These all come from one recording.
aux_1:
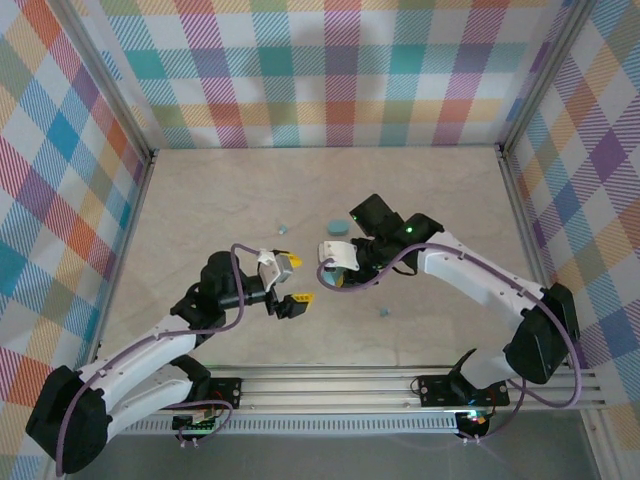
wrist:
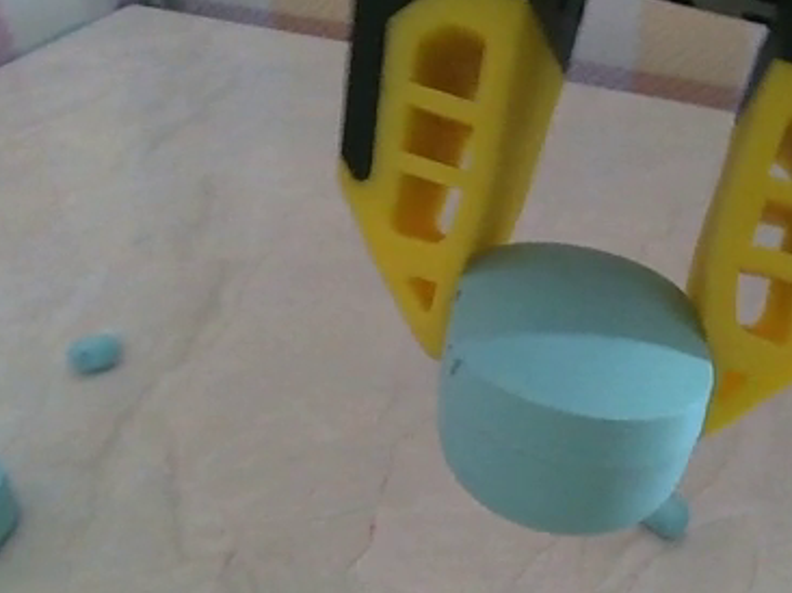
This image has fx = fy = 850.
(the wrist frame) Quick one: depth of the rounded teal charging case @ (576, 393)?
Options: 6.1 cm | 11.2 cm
11.2 cm
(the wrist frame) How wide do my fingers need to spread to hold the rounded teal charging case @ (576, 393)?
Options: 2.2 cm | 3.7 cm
3.7 cm
